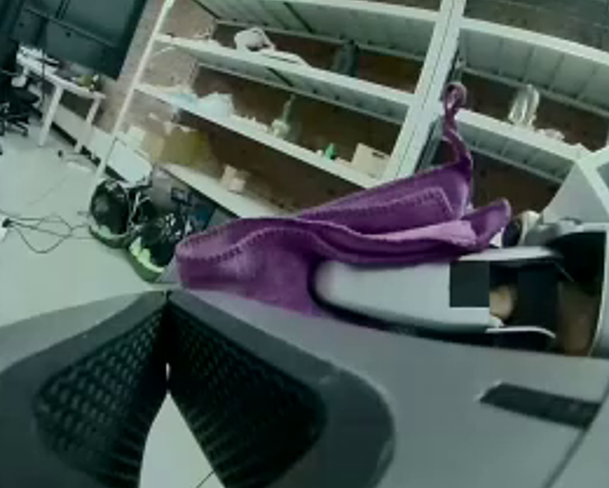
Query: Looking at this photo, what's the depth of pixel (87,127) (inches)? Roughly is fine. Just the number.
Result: 128
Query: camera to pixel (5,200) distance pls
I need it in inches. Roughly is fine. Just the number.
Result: 65
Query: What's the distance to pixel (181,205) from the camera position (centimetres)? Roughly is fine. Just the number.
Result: 202
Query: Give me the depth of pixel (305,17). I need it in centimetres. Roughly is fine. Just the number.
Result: 211
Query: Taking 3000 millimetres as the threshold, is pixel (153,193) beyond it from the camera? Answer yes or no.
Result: No.
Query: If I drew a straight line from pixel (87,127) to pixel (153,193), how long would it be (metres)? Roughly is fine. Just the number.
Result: 2.07
